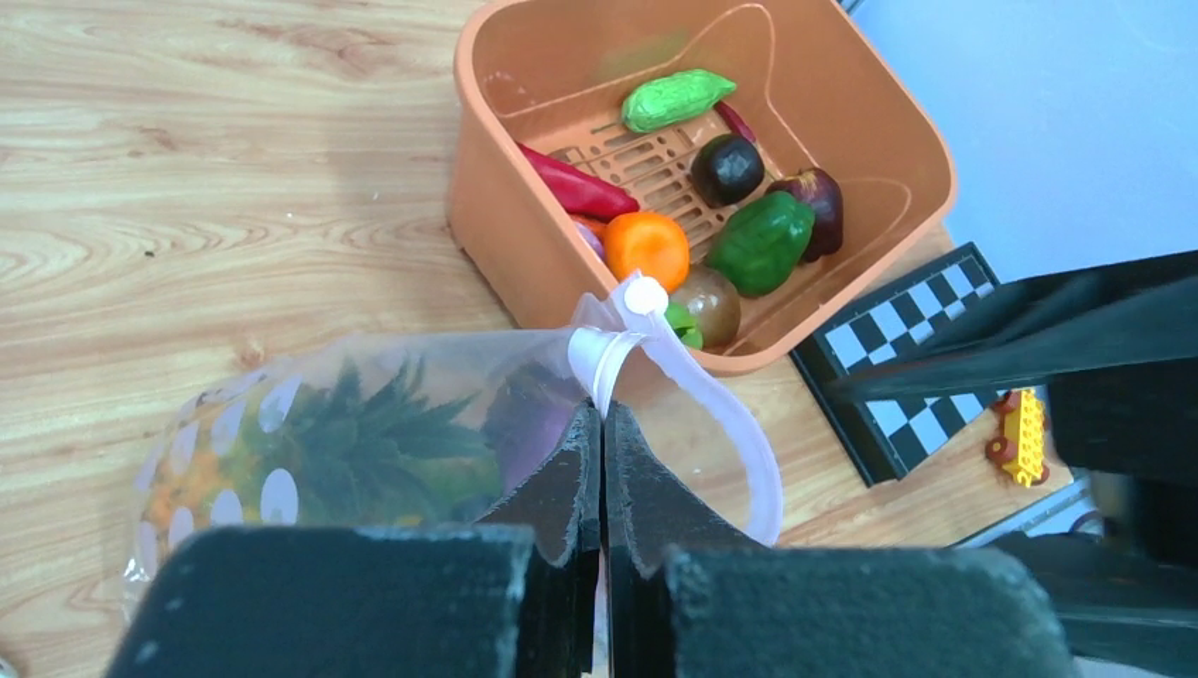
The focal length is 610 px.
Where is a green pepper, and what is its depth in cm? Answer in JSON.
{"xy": [763, 239], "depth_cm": 50.1}
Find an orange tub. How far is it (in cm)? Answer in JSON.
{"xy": [555, 57], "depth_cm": 45.0}
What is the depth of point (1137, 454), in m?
0.167
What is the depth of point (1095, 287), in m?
0.165
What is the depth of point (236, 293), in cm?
40.5
